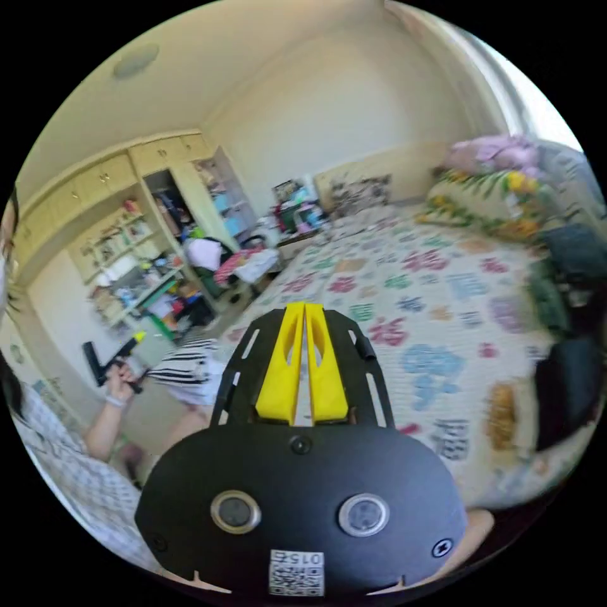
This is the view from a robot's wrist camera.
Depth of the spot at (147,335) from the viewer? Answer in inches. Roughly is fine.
52 inches
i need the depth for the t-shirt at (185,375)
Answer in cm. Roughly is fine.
41 centimetres
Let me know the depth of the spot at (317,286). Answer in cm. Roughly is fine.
70 centimetres
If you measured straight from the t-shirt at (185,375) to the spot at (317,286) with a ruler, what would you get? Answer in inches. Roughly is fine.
22 inches
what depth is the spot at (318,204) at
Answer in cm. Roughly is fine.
164 centimetres
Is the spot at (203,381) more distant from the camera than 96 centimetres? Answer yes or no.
no
